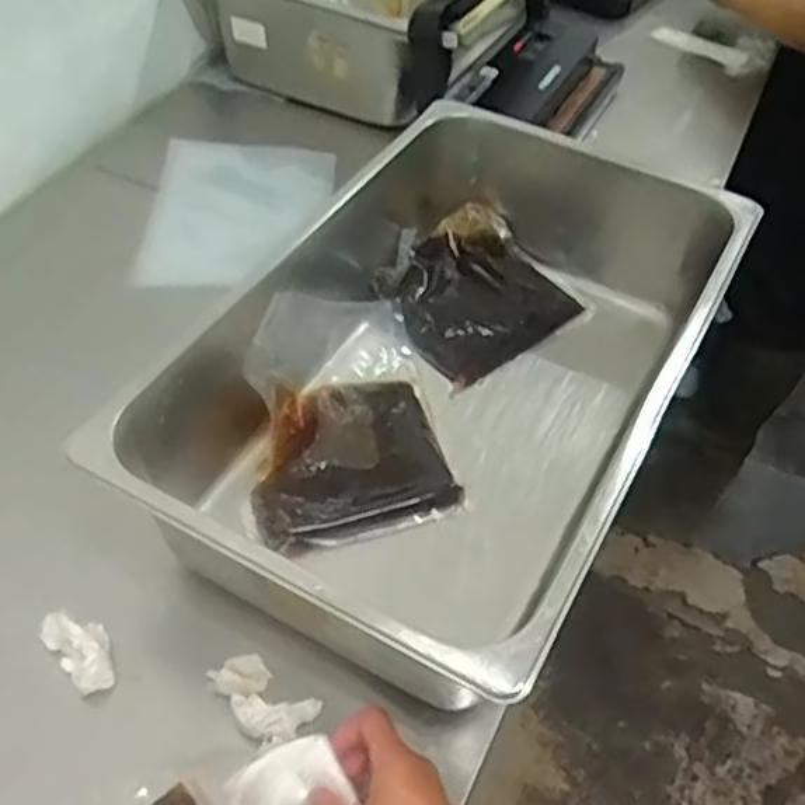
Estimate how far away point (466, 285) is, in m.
0.815
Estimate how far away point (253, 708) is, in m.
0.565
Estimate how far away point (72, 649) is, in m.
0.588
